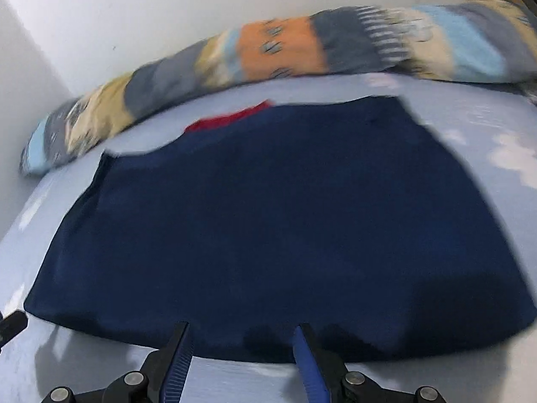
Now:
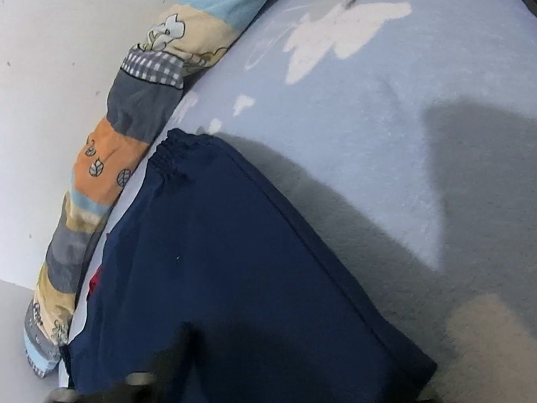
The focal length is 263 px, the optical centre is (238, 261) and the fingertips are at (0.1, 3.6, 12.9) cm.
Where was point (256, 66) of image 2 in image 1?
[472, 124]
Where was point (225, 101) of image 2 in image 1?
[437, 118]
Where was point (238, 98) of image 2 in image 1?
[452, 129]
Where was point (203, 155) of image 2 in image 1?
[428, 141]
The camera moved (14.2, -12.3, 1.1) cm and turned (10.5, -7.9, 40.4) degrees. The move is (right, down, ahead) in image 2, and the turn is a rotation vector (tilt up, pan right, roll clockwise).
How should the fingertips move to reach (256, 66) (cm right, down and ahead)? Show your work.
In image 1: (472, 124)
Lens distortion: too large to triangulate
Estimated depth ~ 22.0 cm
Right of the camera ~ 1.9 cm
Down from the camera ~ -20.5 cm
From the fingertips = (right, down, depth) - fingertips = (1.9, -20.5, 22.0) - (0.1, 3.6, 12.9) = (1.8, -24.1, 9.1) cm
Between the fingers? no
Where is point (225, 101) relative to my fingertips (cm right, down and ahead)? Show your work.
In image 1: (437, 118)
Lens distortion: too large to triangulate
Estimated depth ~ 24.8 cm
Right of the camera ~ -1.4 cm
Down from the camera ~ -17.4 cm
From the fingertips = (right, down, depth) - fingertips = (-1.4, -17.4, 24.8) - (0.1, 3.6, 12.9) = (-1.5, -21.0, 11.9) cm
Between the fingers? no
